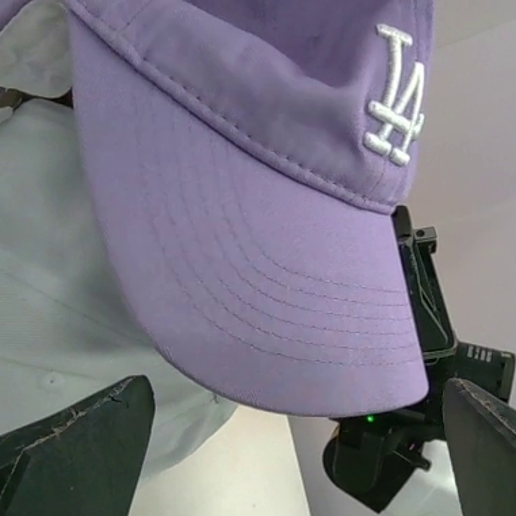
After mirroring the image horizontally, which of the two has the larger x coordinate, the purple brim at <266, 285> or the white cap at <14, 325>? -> the white cap
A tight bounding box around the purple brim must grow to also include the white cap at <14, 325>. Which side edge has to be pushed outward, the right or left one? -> left
